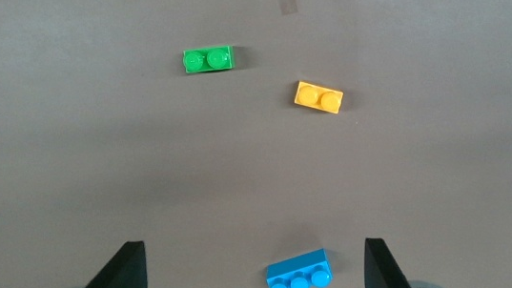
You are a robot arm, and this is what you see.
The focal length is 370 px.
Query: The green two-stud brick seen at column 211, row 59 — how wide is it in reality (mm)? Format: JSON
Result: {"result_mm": 31}
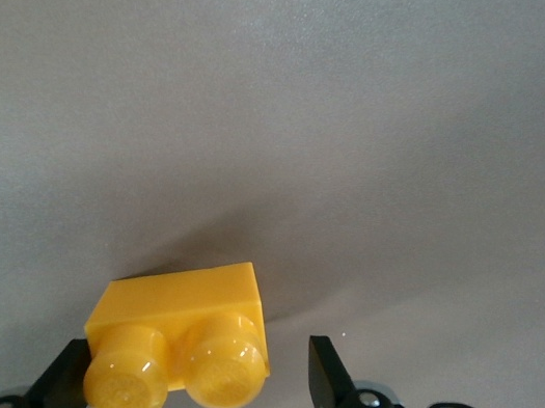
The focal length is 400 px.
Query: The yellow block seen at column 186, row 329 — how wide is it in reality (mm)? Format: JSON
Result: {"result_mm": 57}
